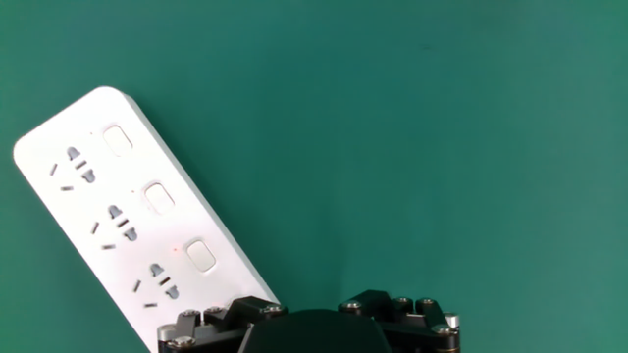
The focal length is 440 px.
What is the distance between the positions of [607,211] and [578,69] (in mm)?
102

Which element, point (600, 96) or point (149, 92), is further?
point (600, 96)

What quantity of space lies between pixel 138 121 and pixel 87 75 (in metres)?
0.057

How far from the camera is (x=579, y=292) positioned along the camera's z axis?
12.15 inches

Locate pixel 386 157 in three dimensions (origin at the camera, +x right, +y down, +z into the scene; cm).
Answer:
(4.7, -1.7, 30.2)

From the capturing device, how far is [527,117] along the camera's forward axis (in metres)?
0.309

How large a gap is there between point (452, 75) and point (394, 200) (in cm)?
9.5

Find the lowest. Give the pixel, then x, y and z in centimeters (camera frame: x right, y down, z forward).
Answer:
(201,256), at (-7.0, 4.4, 26.7)

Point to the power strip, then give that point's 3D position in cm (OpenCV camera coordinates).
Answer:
[129,212], at (-11.3, 1.8, 26.5)

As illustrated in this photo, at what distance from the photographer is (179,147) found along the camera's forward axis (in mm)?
292

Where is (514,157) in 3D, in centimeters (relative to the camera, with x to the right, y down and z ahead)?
(13.6, -1.8, 30.8)

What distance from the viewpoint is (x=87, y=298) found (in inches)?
11.25

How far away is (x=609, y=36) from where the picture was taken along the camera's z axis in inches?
12.42

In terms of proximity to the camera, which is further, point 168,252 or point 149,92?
point 149,92

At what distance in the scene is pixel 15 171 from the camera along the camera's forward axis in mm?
284

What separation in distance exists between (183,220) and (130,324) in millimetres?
83

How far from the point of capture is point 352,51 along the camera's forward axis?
30.2cm

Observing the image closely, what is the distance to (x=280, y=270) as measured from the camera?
11.61 inches

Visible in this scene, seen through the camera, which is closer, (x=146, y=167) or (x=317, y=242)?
(x=146, y=167)
